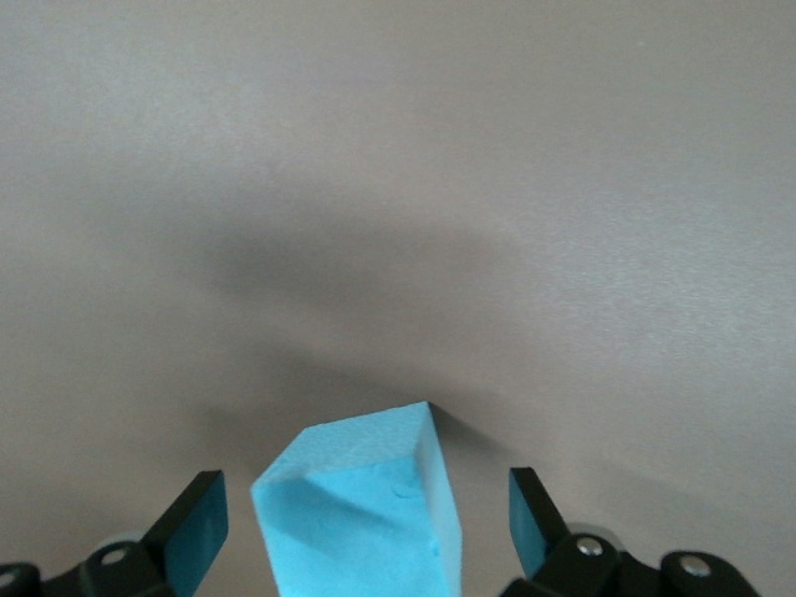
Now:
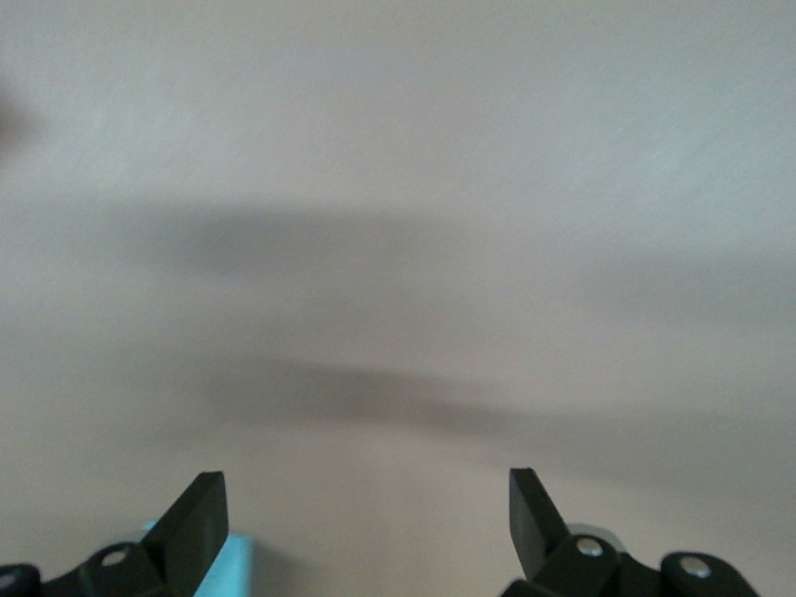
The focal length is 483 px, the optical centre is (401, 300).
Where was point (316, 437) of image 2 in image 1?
[67, 504]
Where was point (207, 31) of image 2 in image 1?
[56, 79]
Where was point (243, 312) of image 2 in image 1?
[26, 357]
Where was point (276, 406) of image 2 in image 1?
[36, 461]
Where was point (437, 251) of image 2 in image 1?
[221, 354]
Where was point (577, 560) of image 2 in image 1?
on the gripper
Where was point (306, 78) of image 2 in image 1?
[137, 151]
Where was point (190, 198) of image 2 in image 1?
[3, 231]
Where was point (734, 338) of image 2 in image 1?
[494, 530]
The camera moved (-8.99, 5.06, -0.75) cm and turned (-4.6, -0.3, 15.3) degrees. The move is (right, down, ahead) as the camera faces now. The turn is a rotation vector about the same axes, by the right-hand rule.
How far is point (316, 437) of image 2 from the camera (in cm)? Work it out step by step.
In image 1: (67, 504)
Lens distortion: small
Corrected for the turn = (67, 504) rotated by (4.6, 0.3, -15.3) degrees = (141, 536)
Shift in x = 141 - 316 = -175 px
Pixels from centre = 141 - 401 = -260 px
Depth = (focal length * move right - pixels from centre * move ahead) / shift = (483 * (-8.99) - (-260) * (-0.75)) / (-175) = (-4342.17 - 195) / (-175) = -4537.17 / (-175) = 25.9 cm
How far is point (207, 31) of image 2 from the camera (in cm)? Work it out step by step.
In image 1: (56, 79)
Lens distortion: small
Corrected for the turn = (56, 79) rotated by (4.6, 0.3, -15.3) degrees = (-4, 135)
Shift in x = -4 - 207 = -211 px
Pixels from centre = -4 - 401 = -405 px
Depth = (focal length * move right - pixels from centre * move ahead) / shift = (483 * (-8.99) - (-405) * (-0.75)) / (-211) = (-4342.17 - 303.75) / (-211) = -4645.92 / (-211) = 22.0 cm
